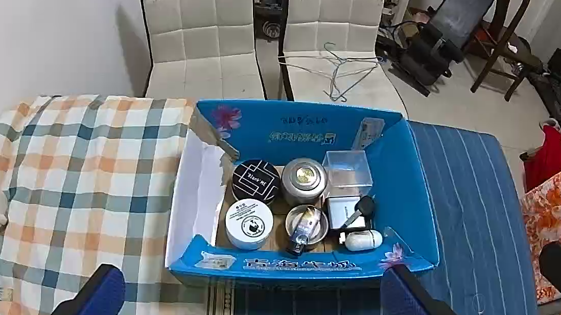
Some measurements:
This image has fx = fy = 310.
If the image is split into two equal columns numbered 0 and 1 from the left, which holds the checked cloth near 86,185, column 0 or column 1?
column 0
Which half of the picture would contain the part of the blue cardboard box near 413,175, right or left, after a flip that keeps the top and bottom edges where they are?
left
